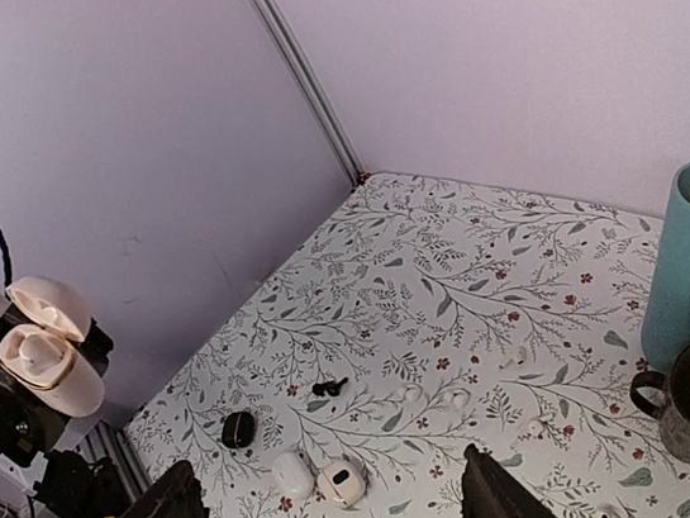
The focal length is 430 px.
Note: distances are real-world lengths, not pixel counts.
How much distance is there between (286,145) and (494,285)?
1.622ft

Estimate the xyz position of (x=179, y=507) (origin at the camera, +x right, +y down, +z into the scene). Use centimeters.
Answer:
(-3.4, 5.3, 7.6)

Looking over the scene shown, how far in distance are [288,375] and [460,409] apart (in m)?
0.25

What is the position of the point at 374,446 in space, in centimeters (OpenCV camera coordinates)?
(3.4, 21.1, 45.7)

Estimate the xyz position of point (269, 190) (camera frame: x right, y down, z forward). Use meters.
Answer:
(-0.148, -0.133, 0.827)

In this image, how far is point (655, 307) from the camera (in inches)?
12.95

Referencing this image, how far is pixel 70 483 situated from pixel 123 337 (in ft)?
1.01

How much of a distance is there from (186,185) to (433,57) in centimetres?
46.3

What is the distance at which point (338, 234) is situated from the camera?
2.586 ft

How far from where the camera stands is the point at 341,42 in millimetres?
691

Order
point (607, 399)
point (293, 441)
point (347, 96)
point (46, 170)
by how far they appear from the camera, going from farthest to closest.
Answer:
point (347, 96) > point (46, 170) > point (293, 441) > point (607, 399)

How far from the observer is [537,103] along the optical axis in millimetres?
528

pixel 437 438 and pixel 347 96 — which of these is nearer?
pixel 437 438

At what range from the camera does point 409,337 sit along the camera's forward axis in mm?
551

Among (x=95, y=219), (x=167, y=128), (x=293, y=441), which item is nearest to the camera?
(x=293, y=441)

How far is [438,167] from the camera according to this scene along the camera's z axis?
0.77m

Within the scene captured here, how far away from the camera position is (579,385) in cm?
39.9

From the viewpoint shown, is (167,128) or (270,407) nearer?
(270,407)

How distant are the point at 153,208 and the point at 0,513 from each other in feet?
2.24

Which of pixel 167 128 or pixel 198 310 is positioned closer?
pixel 167 128

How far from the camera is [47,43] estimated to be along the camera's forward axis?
1.626ft

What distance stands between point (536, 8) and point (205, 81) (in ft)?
1.79

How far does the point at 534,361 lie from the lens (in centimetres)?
44.6
